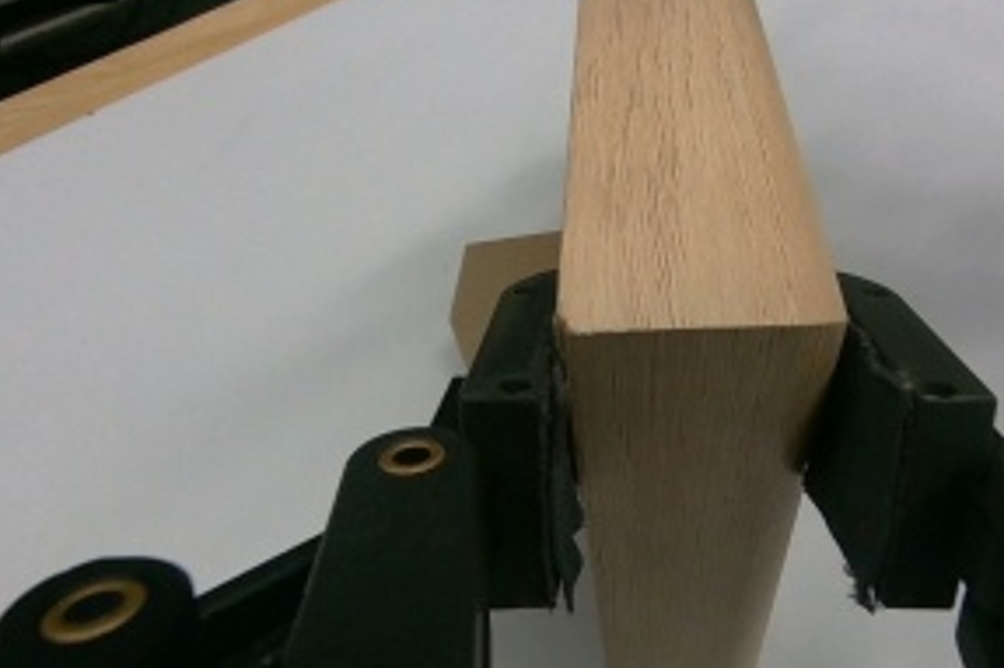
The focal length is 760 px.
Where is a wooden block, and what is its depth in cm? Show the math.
Location: (697, 306)
Endpoints: (562, 321), (833, 287)
Size in pixels = √((833 − 562)² + (321 − 287)²) = 273 px
Real size ≈ 2.7 cm
Depth = focal length × real size ÷ size in pixels = 760 × 2.7 ÷ 273 = 7.5 cm
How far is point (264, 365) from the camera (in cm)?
22.8
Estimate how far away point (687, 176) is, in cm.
8.5
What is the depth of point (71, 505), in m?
0.197
